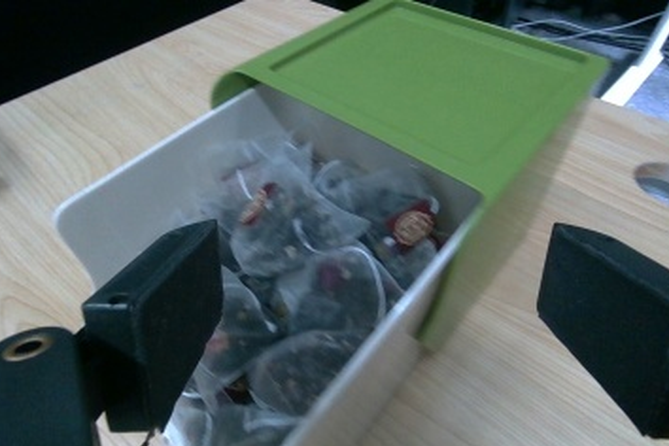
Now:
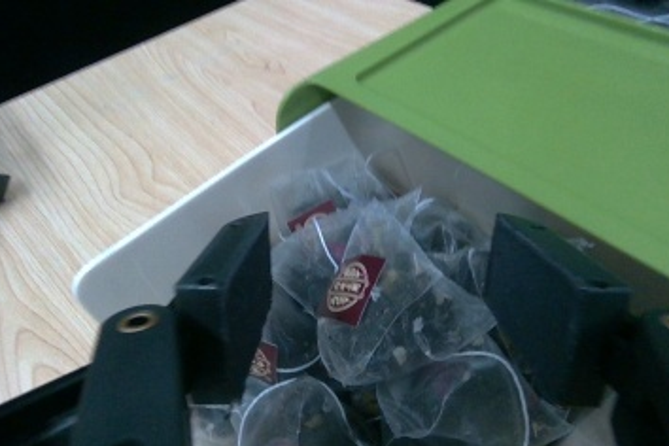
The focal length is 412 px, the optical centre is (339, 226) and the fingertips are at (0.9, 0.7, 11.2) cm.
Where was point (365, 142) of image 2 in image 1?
[287, 121]
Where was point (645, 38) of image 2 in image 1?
[495, 35]
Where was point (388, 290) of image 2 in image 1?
[278, 203]
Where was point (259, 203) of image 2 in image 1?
[200, 166]
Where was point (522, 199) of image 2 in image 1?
[384, 144]
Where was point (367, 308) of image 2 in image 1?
[262, 214]
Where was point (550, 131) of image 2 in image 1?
[412, 100]
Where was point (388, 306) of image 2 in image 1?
[279, 214]
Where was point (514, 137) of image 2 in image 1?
[385, 104]
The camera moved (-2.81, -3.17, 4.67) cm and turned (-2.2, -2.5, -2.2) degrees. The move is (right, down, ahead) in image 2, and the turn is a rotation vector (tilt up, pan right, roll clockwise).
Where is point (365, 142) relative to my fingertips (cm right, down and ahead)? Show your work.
Same point in image 1: (287, 121)
Lens distortion: small
With the camera's turn undone = (287, 121) rotated by (2.2, 2.5, 2.2) degrees = (309, 103)
Shift in x = 309 − 365 = -56 px
Pixels from centre = 309 − 339 = -30 px
Depth = (focal length × move right − pixels from centre × move ahead) ÷ shift = (412 × (-2.81) − (-30) × 4.67) ÷ (-56) = (-1157.72 − (-140.1)) ÷ (-56) = -1017.62 ÷ (-56) = 18.2 cm
Right of the camera = (x − centre x) × depth ÷ focal length = (365 − 339) × 18.2 ÷ 412 = 1.1 cm
Down from the camera = (y − centre y) × depth ÷ focal length = (142 − 226) × 18.2 ÷ 412 = -3.7 cm
Offset = (right, down, depth) − fingertips = (1.1, -3.7, 18.2) − (0.9, 0.7, 11.2) = (0.2, -4.4, 7.0) cm
Between the fingers? no
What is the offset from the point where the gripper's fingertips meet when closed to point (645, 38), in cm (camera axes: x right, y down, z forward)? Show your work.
Same point in image 1: (495, 35)
Lens distortion: small
With the camera's turn undone = (495, 35) rotated by (2.2, 2.5, 2.2) degrees = (527, 18)
Shift in x = 527 − 645 = -118 px
Pixels from centre = 527 − 339 = 188 px
Depth = (focal length × move right − pixels from centre × move ahead) ÷ shift = (412 × (-2.81) − 188 × 4.67) ÷ (-118) = (-1157.72 − 877.96) ÷ (-118) = -2035.68 ÷ (-118) = 17.3 cm
Right of the camera ≈ 13.0 cm
Down from the camera ≈ -8.0 cm
Offset = (right, down, depth) − fingertips = (13.0, -8.0, 17.3) − (0.9, 0.7, 11.2) = (12.1, -8.7, 6.1) cm
Between the fingers? no
